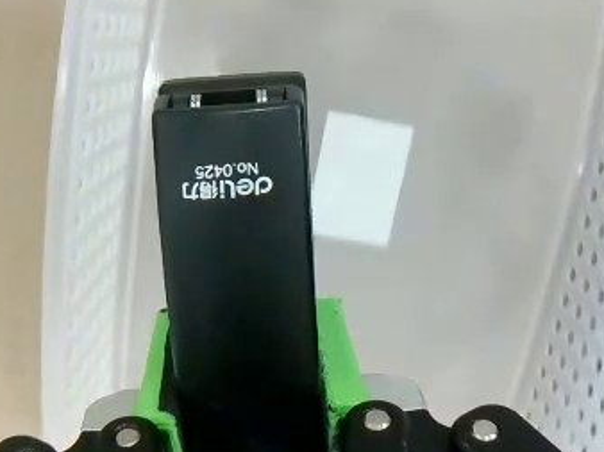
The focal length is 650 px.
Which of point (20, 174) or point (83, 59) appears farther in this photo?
point (20, 174)

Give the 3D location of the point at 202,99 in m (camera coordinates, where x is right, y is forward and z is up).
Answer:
(-0.017, 0.112, 0.022)

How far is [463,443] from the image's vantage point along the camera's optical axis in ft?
0.327

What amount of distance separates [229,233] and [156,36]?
0.148 meters

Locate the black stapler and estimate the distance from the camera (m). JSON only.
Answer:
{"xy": [233, 286], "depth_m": 0.116}

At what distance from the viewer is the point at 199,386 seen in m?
0.118

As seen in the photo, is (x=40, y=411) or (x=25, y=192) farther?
(x=40, y=411)

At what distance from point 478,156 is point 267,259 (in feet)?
0.543

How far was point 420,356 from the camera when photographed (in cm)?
28.3

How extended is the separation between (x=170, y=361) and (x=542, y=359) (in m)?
0.202

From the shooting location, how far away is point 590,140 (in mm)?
256

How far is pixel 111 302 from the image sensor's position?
0.250 meters

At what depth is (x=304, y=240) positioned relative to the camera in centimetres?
11.6

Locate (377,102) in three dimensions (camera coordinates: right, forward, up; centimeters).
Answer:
(3.0, 24.9, 4.8)

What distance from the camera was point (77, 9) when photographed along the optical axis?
0.165m

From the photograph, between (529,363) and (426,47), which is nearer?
(426,47)

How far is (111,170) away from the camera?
0.223 metres

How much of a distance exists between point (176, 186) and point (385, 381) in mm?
55
